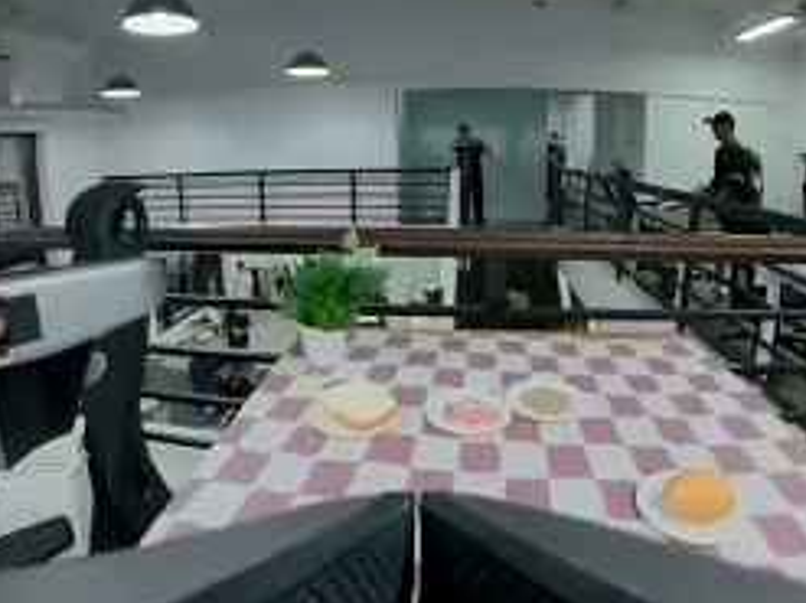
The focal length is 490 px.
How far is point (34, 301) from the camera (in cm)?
16.0
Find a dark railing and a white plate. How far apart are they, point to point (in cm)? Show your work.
Dark railing: pixel (282, 193), depth ≈ 656.1 cm
White plate: pixel (442, 402), depth ≈ 88.6 cm
Gap across the image ≈ 218.0 cm
Depth gap = 656.1 - 88.6 = 567.5 cm
Distance = √(gap across the image² + depth gap²) = √(218.0² + 567.5²) = 607.9 cm
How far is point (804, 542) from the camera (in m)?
0.483
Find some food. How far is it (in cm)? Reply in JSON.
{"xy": [703, 500], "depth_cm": 54.3}
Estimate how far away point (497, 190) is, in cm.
626.0
